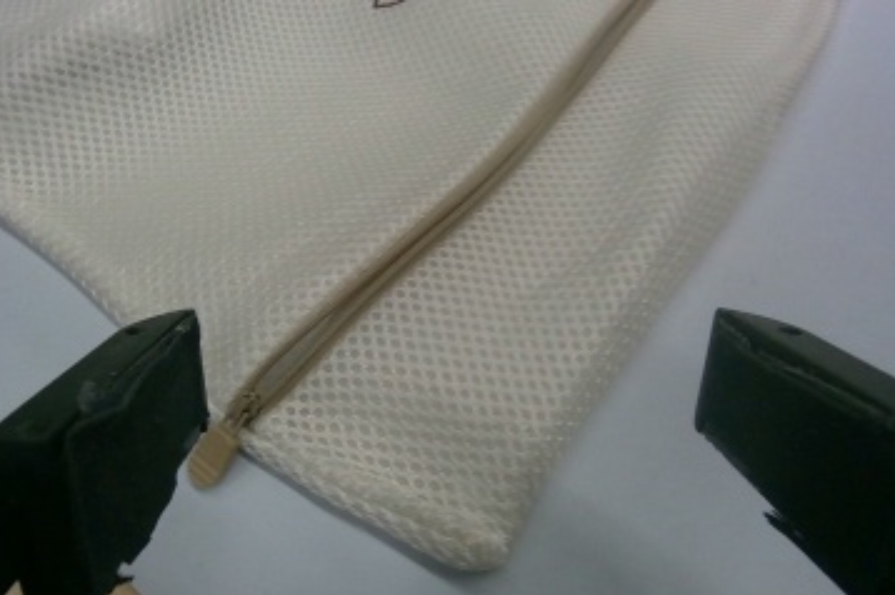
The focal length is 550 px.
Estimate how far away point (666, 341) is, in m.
0.16
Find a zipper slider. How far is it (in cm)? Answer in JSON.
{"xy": [216, 451], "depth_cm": 14.8}
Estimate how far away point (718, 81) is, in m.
0.20
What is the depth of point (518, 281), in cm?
16.6
